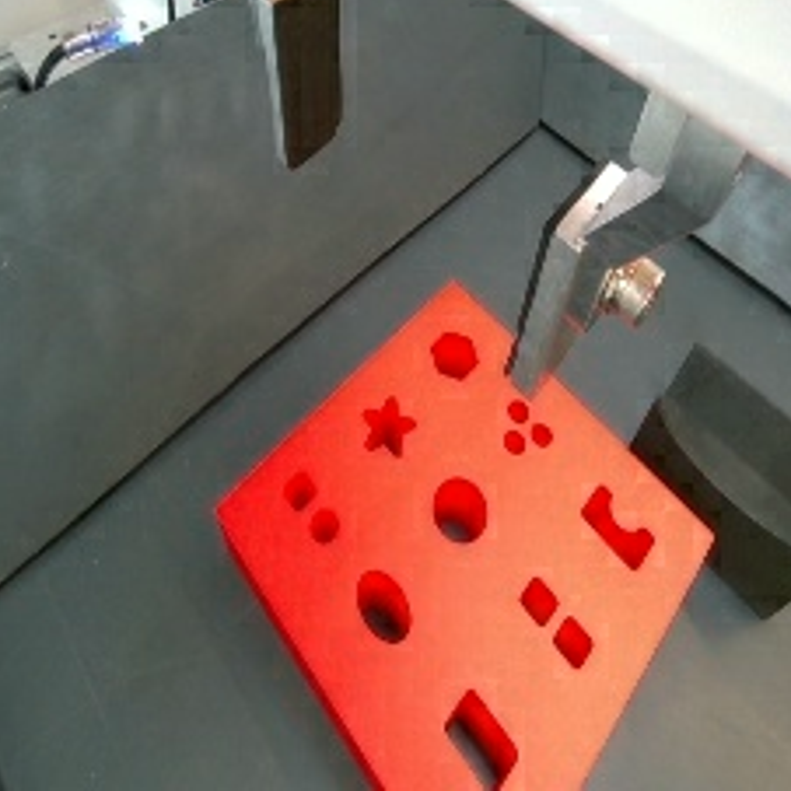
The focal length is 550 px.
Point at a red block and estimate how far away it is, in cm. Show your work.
Position in the image: (474, 582)
Endpoints: (331, 713), (608, 435)
Apparent span = √((608 - 331)² + (713 - 435)²) = 392 px
True span ≈ 22.6 cm
Depth = focal length × true span / apparent span = 550 × 22.6 / 392 = 31.7 cm
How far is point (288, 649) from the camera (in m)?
0.35
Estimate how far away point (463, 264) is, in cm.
52.8
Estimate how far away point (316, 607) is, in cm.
32.1
